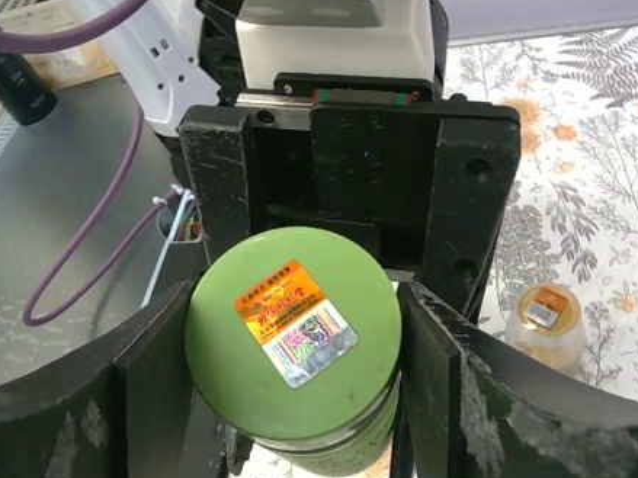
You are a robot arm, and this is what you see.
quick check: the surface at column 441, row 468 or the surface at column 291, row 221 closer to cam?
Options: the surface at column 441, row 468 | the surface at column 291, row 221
the surface at column 441, row 468
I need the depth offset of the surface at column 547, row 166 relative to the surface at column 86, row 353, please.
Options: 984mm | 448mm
448mm
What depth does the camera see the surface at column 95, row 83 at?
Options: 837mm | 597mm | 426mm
837mm
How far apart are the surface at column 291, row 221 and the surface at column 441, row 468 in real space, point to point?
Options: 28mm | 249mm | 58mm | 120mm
120mm
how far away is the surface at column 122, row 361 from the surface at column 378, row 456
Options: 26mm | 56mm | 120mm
120mm
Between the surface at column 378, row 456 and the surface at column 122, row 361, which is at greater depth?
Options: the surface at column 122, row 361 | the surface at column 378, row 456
the surface at column 378, row 456
